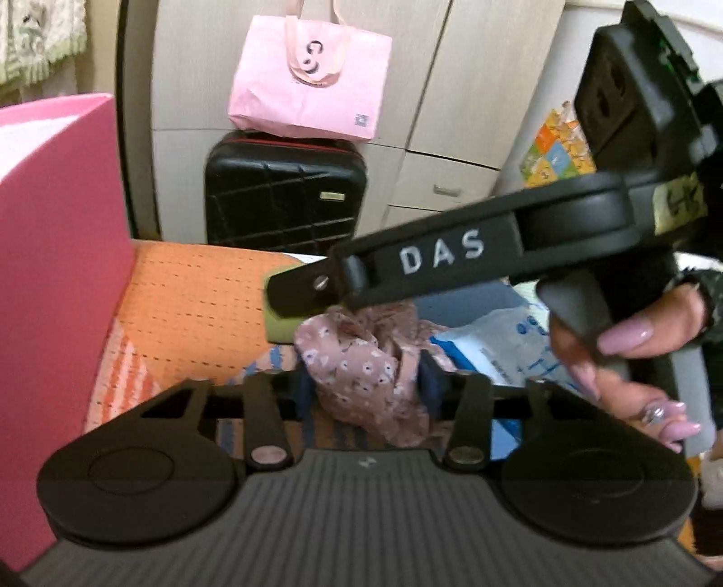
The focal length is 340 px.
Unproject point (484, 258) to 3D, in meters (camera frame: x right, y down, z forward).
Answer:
(0.029, -0.005, 0.079)

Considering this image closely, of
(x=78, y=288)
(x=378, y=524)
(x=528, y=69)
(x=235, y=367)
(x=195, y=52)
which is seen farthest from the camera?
(x=528, y=69)

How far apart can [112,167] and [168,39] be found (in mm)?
737

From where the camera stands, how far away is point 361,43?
0.60 m

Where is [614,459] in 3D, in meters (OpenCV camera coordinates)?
(0.051, 0.038, 0.048)

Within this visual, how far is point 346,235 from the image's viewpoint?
772 mm

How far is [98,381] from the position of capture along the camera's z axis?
12.2cm

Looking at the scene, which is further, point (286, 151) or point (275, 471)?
point (286, 151)

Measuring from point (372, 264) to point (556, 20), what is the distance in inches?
43.00

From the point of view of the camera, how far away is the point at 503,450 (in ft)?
0.50

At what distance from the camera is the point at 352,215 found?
739 mm

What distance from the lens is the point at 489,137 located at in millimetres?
916

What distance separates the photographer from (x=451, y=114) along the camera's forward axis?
2.781 feet

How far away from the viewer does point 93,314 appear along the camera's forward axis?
0.409ft

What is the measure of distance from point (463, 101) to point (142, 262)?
0.90 m

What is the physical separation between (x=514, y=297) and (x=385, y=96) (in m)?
0.72

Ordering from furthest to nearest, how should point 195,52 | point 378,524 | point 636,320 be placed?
point 195,52
point 636,320
point 378,524

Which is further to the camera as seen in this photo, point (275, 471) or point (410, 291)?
point (410, 291)

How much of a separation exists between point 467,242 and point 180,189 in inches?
37.61

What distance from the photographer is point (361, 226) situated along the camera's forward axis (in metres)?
1.07

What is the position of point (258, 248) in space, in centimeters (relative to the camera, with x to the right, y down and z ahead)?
(-24.5, -7.0, 74.5)

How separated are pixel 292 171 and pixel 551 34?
2.830ft

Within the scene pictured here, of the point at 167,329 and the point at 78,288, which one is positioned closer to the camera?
the point at 78,288
